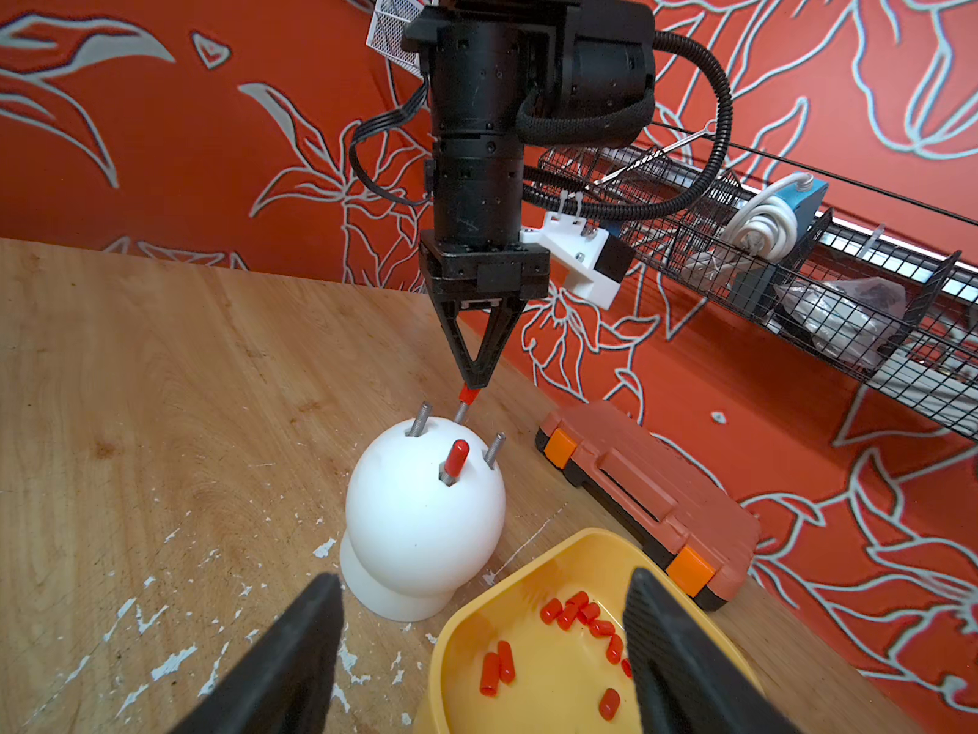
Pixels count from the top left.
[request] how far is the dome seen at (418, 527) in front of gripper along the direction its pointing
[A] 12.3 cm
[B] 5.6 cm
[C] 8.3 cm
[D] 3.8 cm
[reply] A
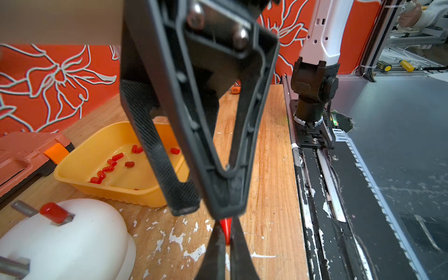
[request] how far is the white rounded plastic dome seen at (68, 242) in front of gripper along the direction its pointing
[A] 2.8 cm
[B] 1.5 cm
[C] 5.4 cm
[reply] A
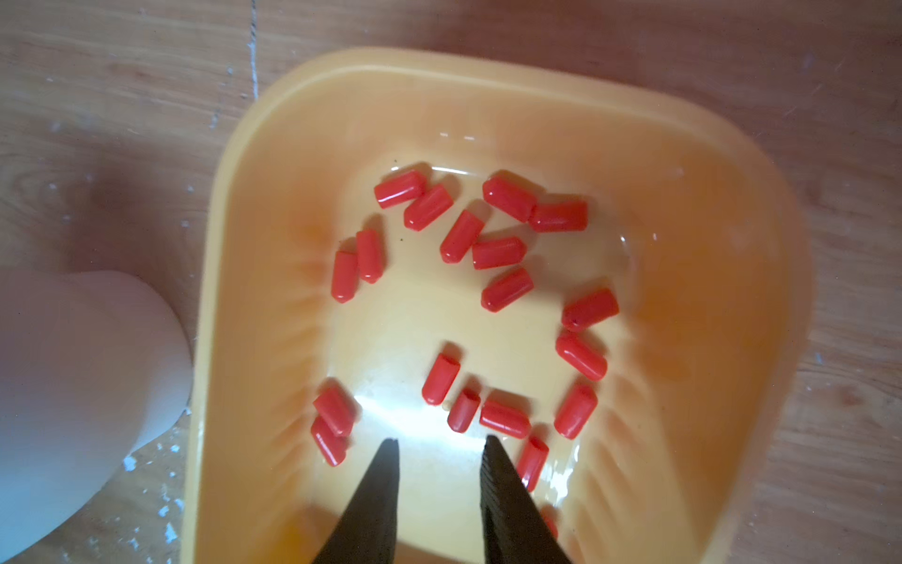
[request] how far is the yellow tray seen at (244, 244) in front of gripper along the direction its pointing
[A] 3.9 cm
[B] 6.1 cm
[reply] A
